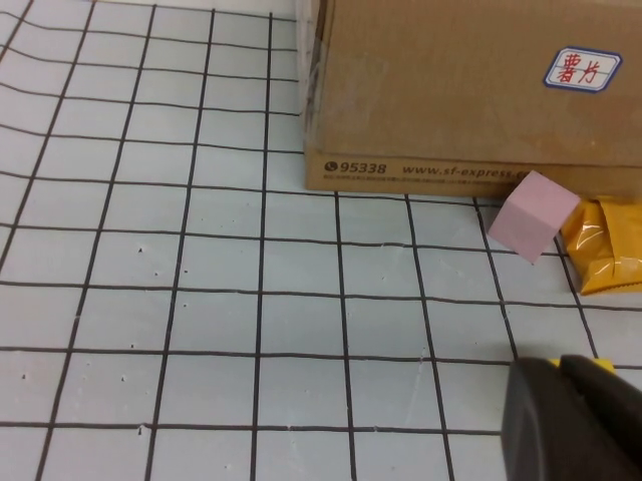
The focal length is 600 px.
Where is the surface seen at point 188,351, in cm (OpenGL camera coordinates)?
(-6.9, -5.5, -32.5)

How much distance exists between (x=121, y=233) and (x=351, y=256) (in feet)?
0.461

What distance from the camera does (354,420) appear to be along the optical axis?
0.311 metres

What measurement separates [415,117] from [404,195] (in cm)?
7.5

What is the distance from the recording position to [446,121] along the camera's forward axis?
1.161ft

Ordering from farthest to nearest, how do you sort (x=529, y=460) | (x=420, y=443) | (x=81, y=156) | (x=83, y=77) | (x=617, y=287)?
(x=83, y=77) → (x=81, y=156) → (x=617, y=287) → (x=420, y=443) → (x=529, y=460)

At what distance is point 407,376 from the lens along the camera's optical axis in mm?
329

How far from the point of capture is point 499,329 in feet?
1.164

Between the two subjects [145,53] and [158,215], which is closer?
[158,215]

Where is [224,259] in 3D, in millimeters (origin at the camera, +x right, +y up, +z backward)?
(-56, -6, -365)

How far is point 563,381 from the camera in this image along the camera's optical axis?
99 mm

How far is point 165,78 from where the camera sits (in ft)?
1.523

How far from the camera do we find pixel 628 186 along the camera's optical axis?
0.410 meters

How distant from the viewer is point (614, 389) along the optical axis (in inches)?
3.79

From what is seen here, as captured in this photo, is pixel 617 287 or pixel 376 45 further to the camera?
pixel 617 287

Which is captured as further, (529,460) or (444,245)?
(444,245)

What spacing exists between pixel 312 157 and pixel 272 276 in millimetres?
80

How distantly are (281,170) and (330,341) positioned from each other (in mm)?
136

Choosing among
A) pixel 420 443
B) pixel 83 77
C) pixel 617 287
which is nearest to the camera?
pixel 420 443

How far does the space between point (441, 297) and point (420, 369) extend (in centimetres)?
5.2

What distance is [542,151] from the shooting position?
1.235ft

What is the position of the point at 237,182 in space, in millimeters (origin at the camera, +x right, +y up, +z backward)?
(-54, 44, -405)

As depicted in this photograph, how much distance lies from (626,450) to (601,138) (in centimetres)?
32.8
